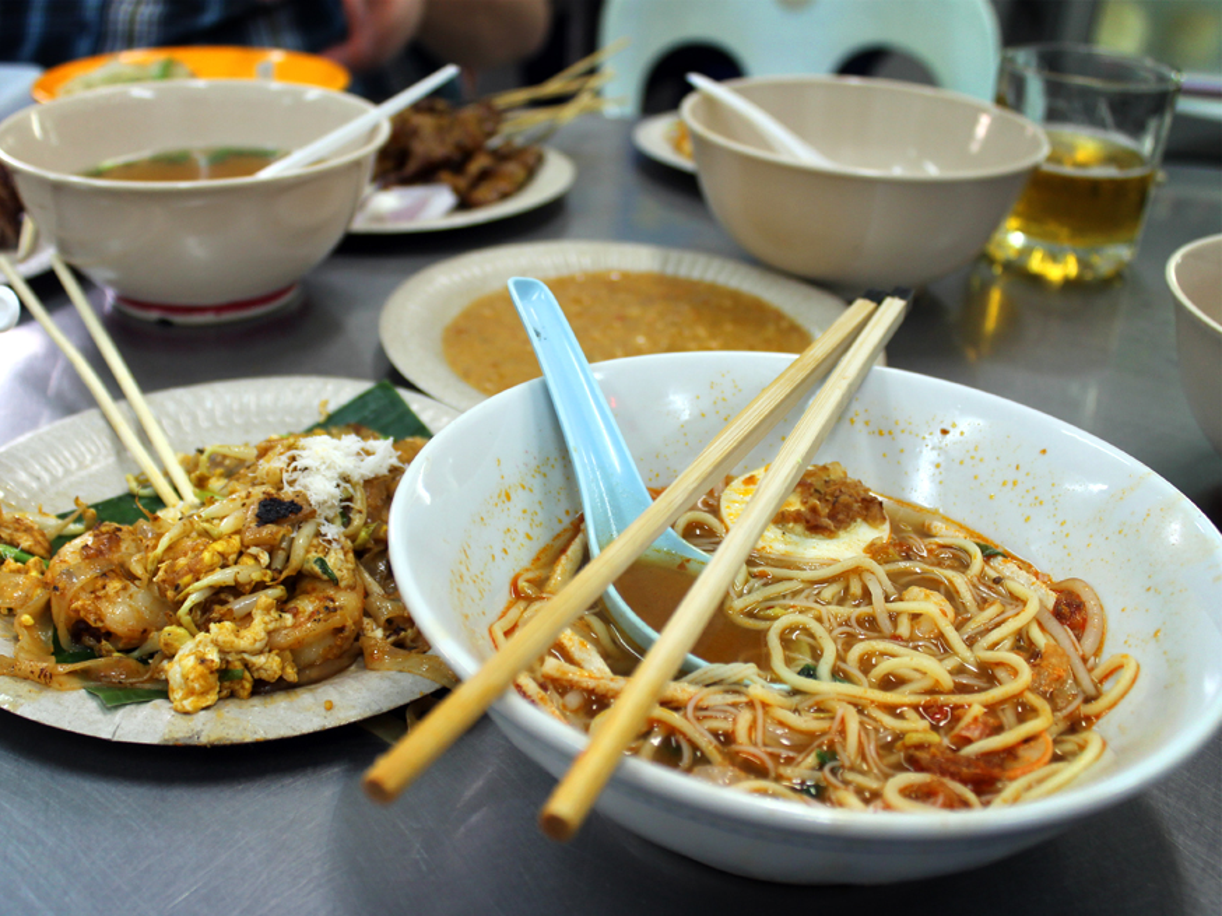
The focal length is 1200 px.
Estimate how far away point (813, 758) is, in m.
0.309
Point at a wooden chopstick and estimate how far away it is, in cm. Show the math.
Position in the image: (713, 586)
Edge pixels: (550, 834), (898, 301)
Size in pixels = sqrt((898 - 550)^2 + (834 - 301)^2) = 637 px
True size ≈ 15.2 cm
Distance from the camera = focal length * true size / size in pixels = 1200 * 15.2 / 637 = 28.6 cm
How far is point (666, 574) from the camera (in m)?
0.370
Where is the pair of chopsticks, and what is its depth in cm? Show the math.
Position in the image: (628, 547)
Edge pixels: (393, 799), (909, 295)
Size in pixels = sqrt((909 - 393)^2 + (799 - 295)^2) = 721 px
True size ≈ 17.6 cm
Distance from the camera = focal length * true size / size in pixels = 1200 * 17.6 / 721 = 29.3 cm
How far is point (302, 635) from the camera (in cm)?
36.2
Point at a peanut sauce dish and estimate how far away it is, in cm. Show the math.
Position in the image: (597, 308)
Edge pixels: (379, 325), (832, 295)
Size in pixels = sqrt((832 - 379)^2 + (325 - 295)^2) = 454 px
True size ≈ 22.8 cm
Distance from the camera = focal length * true size / size in pixels = 1200 * 22.8 / 454 = 60.3 cm
